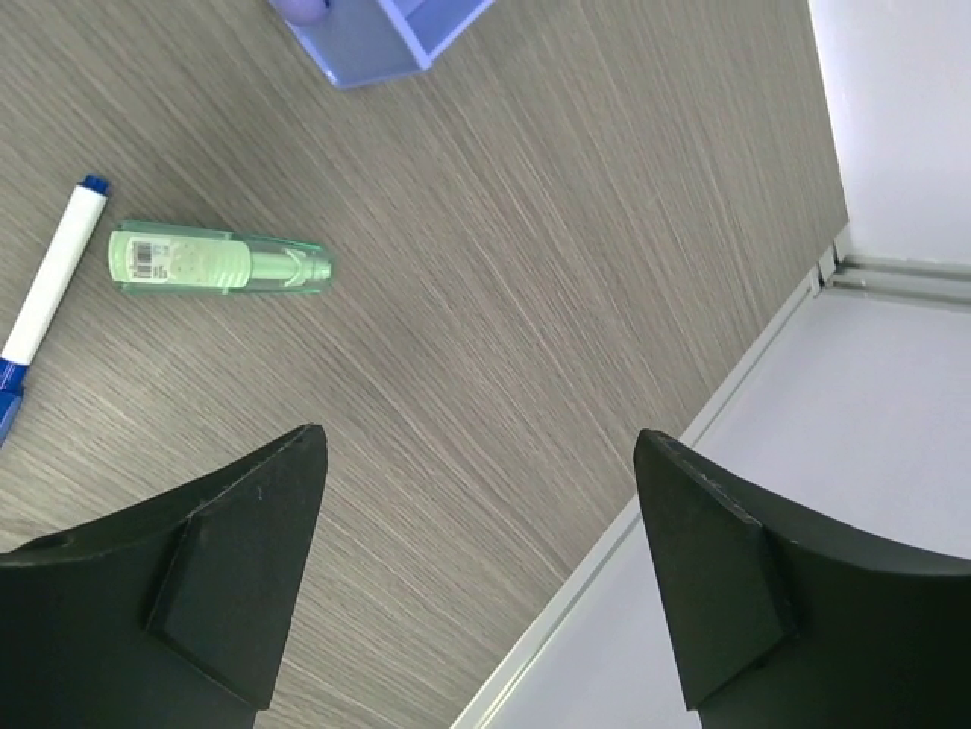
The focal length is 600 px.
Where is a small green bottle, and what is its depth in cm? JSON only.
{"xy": [153, 257], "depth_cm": 21.9}
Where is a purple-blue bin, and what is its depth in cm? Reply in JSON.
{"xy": [361, 41], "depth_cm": 21.1}
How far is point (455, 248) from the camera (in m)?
0.309
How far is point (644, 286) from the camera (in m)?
0.398
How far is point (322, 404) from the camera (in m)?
0.287
